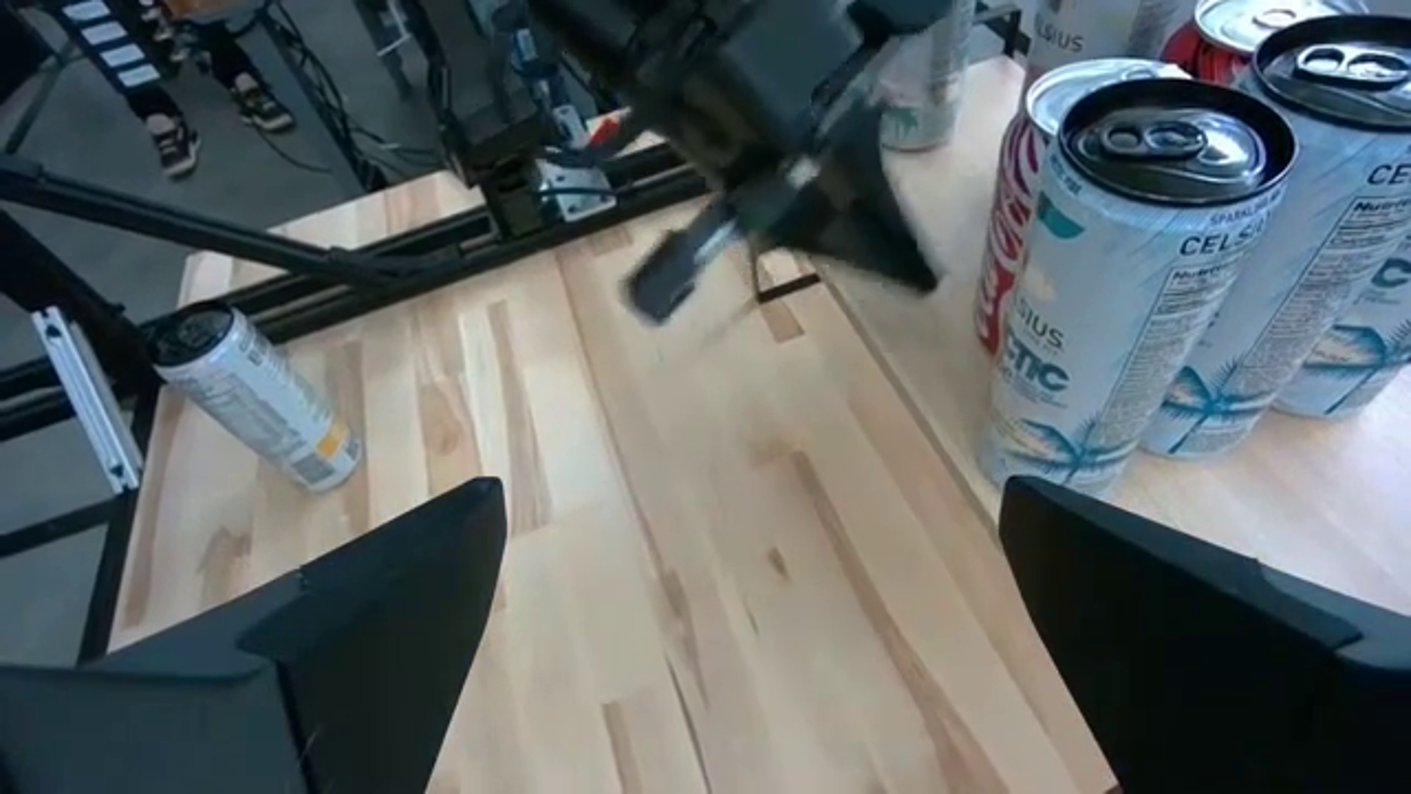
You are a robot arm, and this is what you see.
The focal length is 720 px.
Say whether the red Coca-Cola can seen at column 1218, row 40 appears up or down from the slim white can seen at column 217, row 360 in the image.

Up

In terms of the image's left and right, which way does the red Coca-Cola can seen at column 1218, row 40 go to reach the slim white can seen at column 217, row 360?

Left

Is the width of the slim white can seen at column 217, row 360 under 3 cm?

No

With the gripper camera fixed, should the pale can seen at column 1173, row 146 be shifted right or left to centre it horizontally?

Left

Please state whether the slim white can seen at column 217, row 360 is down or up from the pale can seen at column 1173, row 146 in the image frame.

Down

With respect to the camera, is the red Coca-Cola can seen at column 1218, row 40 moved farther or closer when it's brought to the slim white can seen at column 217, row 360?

Farther

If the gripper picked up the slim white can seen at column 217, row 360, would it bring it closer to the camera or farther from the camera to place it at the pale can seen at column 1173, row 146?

Closer

